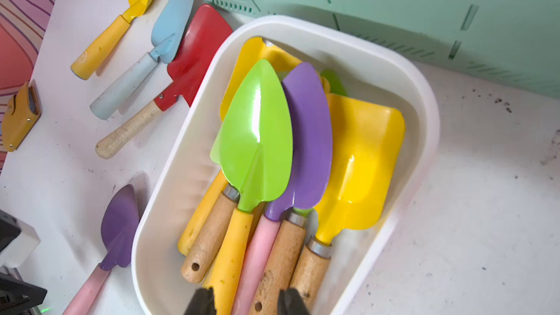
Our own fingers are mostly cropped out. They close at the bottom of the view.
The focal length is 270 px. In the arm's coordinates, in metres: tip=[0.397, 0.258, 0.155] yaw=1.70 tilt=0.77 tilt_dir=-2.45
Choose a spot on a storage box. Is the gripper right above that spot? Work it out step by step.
Storage box: at (295, 26)
Going straight down, the gripper lands at: (324, 250)
Gap right in the picture ≈ -0.005 m
Gap up in the picture ≈ 0.145 m
Picture right, in the arm's axes = (cos(yaw), sin(yaw)) = (cos(1.70), sin(1.70)) = (-0.129, 0.992)
Picture up, in the arm's axes = (-sin(yaw), cos(yaw)) = (-0.992, -0.129)
Move = gap right × picture right + gap up × picture up = -0.005 × (-0.129, 0.992) + 0.145 × (-0.992, -0.129) = (-0.143, -0.024) m
Goal = tip + move = (0.397, 0.258) + (-0.143, -0.024) = (0.254, 0.234) m
Length of the move = √((-0.143)² + (-0.024)²) = 0.145 m
Lined up (within 0.02 m)? 0.145 ≥ 0.02, so no
